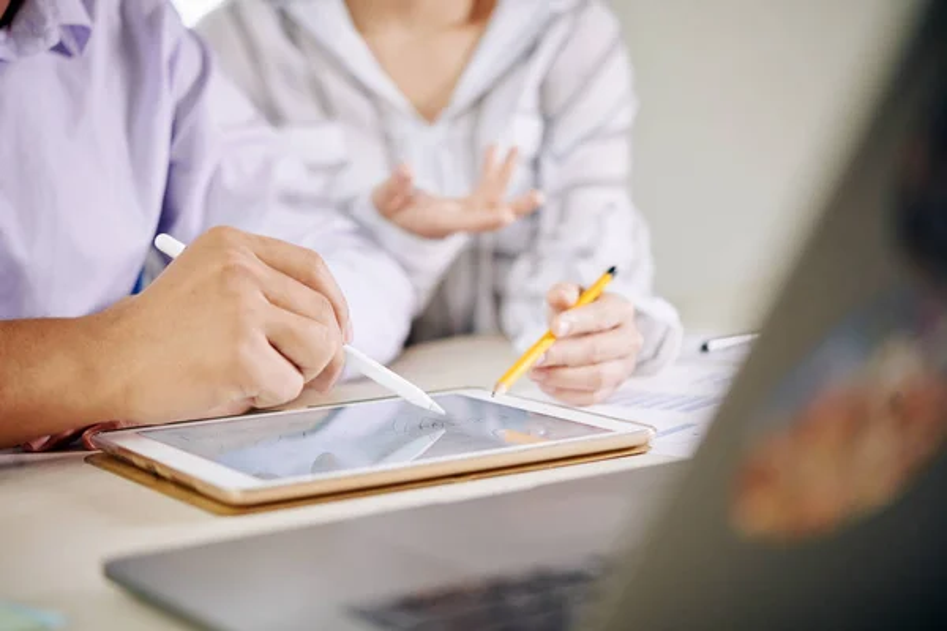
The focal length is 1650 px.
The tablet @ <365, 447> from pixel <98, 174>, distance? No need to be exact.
360 mm
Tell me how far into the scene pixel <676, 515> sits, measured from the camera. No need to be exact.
507 mm
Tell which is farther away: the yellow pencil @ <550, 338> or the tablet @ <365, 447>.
the yellow pencil
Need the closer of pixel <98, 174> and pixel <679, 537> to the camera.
pixel <679, 537>
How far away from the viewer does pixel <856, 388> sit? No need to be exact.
498 mm
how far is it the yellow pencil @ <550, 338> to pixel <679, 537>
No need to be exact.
509 mm
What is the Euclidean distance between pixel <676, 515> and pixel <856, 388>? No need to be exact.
67 mm
